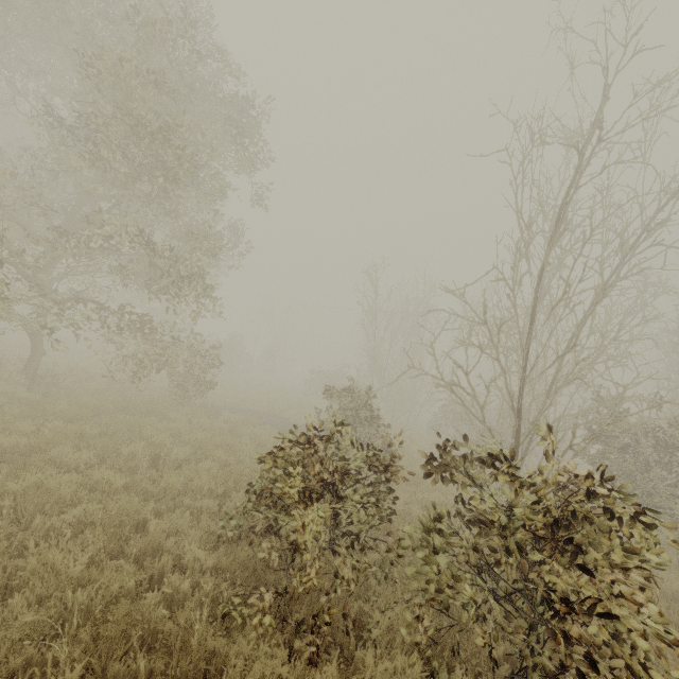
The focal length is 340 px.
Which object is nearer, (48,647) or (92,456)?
(48,647)

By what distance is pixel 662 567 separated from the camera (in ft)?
8.87

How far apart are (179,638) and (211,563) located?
109 cm

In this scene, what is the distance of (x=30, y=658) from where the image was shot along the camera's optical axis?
9.41 ft

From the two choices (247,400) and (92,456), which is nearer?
(92,456)

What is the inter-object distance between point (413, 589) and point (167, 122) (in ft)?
36.0

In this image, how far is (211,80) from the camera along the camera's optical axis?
39.3ft

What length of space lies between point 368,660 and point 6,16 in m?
17.7

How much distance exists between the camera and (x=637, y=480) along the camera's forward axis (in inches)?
412

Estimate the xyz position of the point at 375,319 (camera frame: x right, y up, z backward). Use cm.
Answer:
(207, 114, -1980)

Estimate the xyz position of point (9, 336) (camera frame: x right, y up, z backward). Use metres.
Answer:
(-21.16, 0.17, -21.73)

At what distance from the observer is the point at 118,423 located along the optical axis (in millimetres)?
8445

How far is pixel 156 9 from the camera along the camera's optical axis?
11.9 meters

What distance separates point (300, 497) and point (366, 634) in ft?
5.58

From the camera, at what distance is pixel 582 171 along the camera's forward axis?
619 centimetres

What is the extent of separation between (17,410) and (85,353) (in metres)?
14.4

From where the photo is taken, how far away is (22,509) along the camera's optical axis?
4648 mm

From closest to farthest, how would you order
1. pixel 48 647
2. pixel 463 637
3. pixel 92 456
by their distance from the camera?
pixel 48 647, pixel 463 637, pixel 92 456

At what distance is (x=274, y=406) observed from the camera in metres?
18.7

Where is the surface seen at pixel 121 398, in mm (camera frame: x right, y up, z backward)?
(-7987, -2157, -12438)

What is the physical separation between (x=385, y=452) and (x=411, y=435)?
8108 millimetres

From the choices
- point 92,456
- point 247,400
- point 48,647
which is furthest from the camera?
point 247,400
